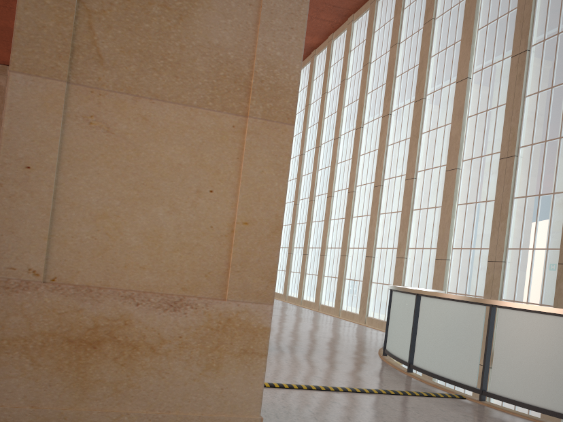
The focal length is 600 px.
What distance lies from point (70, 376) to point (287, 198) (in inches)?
1536

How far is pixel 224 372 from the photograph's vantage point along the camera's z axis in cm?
659

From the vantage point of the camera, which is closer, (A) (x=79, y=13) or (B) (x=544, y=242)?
(A) (x=79, y=13)

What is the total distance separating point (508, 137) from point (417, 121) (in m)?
6.85

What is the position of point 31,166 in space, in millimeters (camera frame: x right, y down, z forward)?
(-2531, -450, 6166)

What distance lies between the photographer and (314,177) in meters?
39.3

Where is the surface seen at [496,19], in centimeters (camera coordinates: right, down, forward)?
(780, -691, 2248)

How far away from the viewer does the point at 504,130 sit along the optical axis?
20745 mm

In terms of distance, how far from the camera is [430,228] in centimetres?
2467

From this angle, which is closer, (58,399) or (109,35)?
(58,399)

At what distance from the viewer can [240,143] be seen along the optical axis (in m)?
6.83

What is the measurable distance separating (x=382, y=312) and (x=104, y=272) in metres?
22.6

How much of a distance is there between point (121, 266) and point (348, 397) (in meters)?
4.57

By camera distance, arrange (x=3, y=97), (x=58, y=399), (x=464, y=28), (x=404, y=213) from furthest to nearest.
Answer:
1. (x=3, y=97)
2. (x=404, y=213)
3. (x=464, y=28)
4. (x=58, y=399)

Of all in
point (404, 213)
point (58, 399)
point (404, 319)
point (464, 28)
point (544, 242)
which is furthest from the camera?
point (404, 213)

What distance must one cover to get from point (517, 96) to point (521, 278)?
6127mm

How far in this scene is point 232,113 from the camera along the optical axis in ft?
22.4

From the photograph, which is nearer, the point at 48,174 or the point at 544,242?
the point at 48,174

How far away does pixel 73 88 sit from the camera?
6.36 meters

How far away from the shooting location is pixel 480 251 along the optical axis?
830 inches

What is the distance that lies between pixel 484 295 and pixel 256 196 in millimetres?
15530

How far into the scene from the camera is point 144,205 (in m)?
6.49

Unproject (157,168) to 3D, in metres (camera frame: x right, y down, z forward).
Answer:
(-1.34, -0.45, 6.55)
